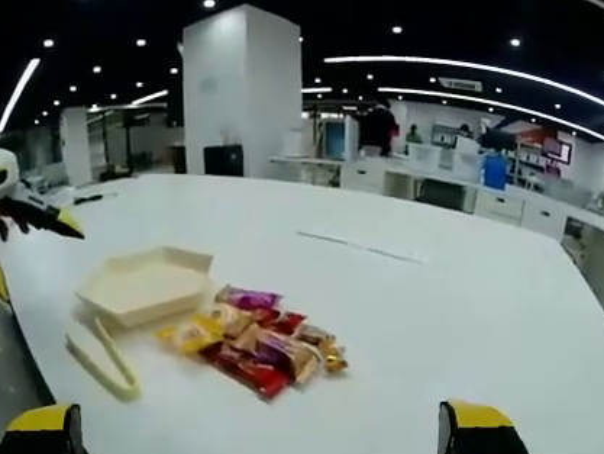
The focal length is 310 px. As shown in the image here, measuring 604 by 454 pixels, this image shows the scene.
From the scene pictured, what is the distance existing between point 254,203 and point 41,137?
19.316ft

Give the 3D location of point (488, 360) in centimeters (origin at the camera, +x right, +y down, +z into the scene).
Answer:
(23.1, 14.6, 29.3)

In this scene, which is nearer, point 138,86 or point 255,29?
point 255,29

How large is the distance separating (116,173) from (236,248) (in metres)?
5.460

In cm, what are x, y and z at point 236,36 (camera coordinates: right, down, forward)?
(-61.3, -209.4, 282.1)

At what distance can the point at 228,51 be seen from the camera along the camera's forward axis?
9.556ft

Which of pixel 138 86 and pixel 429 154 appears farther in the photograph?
pixel 138 86

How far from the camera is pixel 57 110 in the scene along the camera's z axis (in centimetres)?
423.1

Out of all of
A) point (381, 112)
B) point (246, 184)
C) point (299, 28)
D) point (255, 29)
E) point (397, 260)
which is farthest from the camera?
point (381, 112)

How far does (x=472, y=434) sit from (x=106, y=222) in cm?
98.2

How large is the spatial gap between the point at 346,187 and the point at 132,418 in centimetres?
256.5

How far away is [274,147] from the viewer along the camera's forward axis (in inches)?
132.55

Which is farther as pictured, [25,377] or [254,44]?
[254,44]

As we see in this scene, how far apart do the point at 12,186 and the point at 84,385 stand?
0.266 m

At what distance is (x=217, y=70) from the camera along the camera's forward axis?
3.033 meters

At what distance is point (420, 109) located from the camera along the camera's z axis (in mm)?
6319

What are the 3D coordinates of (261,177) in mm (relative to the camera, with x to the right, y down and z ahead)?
(-431, -542, 3300)

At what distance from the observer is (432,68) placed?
515.9 centimetres

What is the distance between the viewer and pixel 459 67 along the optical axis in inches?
185.63

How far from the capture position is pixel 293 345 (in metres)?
0.284

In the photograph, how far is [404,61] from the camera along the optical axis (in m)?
5.029

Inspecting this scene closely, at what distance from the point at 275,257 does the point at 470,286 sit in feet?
1.190

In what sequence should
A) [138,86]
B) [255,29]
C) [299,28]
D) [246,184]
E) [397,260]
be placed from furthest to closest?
1. [138,86]
2. [299,28]
3. [255,29]
4. [246,184]
5. [397,260]
